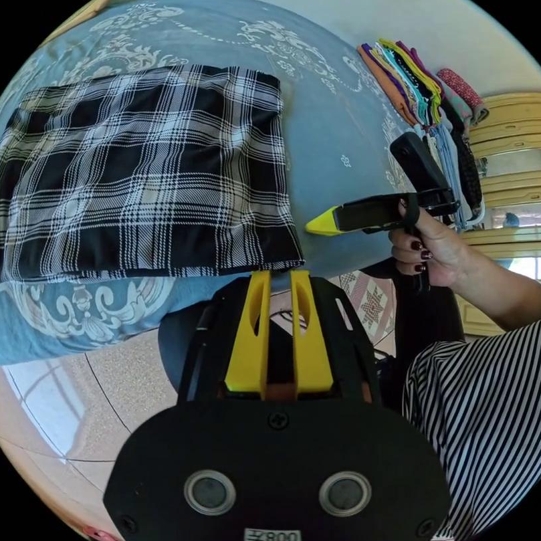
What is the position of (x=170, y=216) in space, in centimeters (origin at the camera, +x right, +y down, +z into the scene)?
(-10.0, -5.5, 16.9)

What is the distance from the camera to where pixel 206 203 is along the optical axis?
18.5cm

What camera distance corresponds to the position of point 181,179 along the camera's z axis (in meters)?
0.174

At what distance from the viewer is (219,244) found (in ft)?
0.636

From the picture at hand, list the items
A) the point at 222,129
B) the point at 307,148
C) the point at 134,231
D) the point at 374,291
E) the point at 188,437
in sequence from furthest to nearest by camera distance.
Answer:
the point at 374,291 > the point at 307,148 > the point at 222,129 > the point at 134,231 > the point at 188,437

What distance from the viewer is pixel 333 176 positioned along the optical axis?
319mm

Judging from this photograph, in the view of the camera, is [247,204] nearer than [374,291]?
Yes

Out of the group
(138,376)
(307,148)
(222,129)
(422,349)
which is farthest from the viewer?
(138,376)

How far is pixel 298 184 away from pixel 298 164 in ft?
0.136

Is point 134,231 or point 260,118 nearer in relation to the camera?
point 134,231

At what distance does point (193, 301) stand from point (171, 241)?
86mm

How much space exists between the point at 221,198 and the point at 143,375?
105.4 cm

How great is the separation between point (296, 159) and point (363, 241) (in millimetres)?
195

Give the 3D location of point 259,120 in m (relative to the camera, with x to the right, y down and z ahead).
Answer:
(-0.019, -0.229, 0.234)

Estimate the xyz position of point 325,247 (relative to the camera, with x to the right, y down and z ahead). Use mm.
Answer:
(87, -38, 288)

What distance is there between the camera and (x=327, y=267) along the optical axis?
0.945 ft

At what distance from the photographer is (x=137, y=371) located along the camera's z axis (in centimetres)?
75.0

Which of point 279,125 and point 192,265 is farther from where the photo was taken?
point 279,125

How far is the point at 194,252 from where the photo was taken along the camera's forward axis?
0.595 feet

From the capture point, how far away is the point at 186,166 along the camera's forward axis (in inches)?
6.97

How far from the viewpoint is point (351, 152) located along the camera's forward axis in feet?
1.168

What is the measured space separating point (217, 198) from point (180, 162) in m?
0.061

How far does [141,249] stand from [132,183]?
7.4 centimetres
